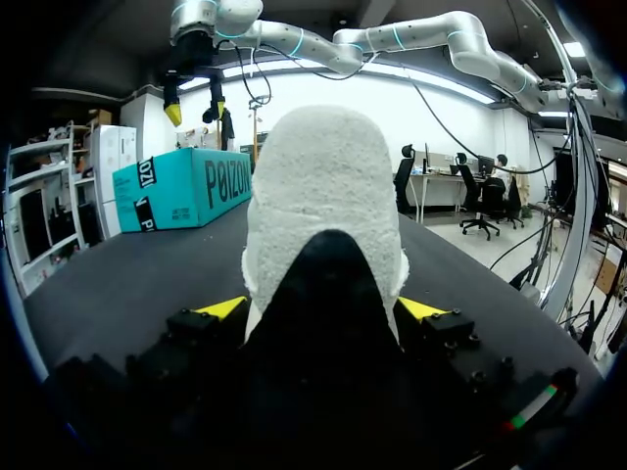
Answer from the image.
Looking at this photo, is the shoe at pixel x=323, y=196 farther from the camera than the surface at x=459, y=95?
No
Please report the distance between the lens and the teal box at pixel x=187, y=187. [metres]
Around 0.330 metres
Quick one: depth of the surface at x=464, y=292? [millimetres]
Around 139 millimetres
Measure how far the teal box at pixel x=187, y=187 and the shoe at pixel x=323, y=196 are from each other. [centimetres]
Around 36.7 centimetres
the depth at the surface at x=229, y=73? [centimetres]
Around 226.4 centimetres
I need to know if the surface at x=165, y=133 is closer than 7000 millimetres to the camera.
Yes
